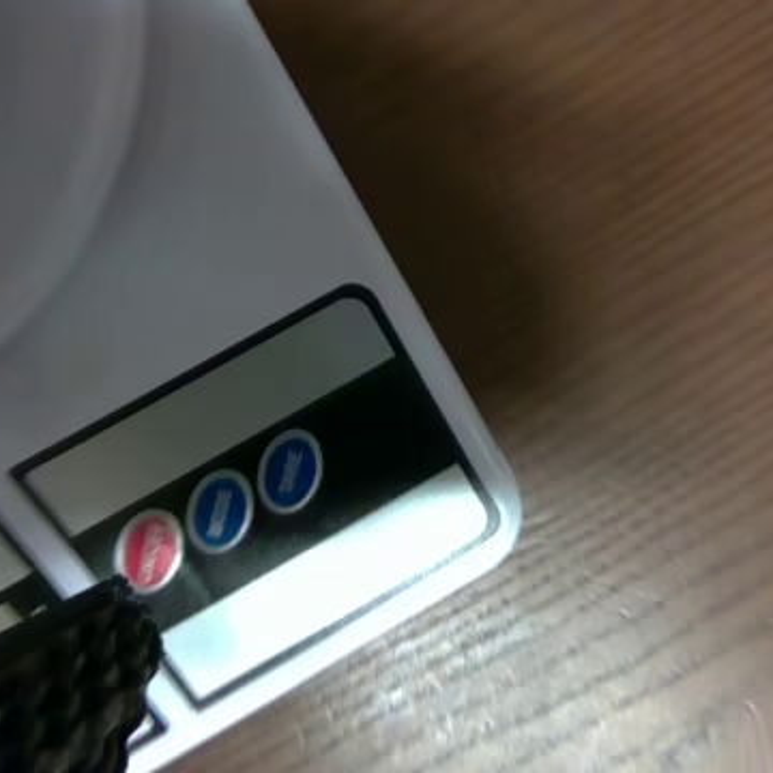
1. Horizontal alignment with the white scale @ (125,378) requires moving which way, left or right? Tell me briefly.
For the white scale, it's left.
2. How far past the fingertips, in the pointing direction, is the white scale? A rough figure will do. Tell me briefly.
3cm more.
